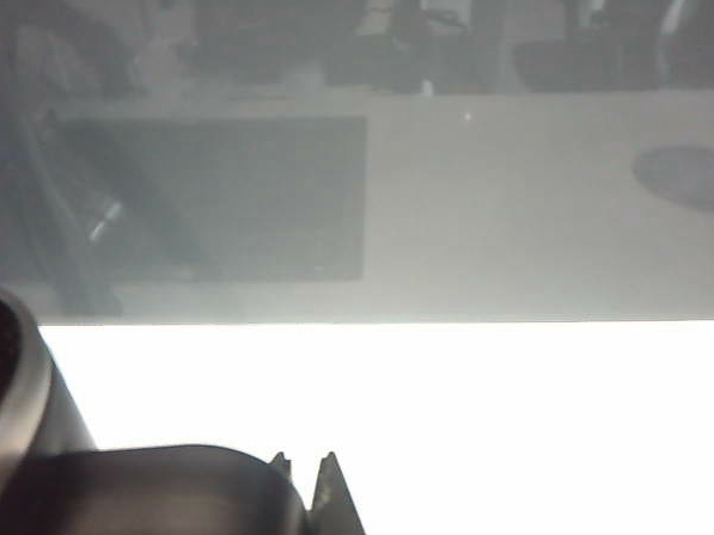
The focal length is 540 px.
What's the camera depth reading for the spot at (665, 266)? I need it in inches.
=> 15.4
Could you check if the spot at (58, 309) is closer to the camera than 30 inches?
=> Yes
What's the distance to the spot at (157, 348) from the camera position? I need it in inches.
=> 17.1
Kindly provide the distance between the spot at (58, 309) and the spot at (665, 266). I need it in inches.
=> 17.9
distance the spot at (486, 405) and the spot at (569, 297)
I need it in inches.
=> 4.2
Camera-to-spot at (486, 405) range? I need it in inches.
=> 16.9
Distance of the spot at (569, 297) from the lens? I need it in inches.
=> 16.1
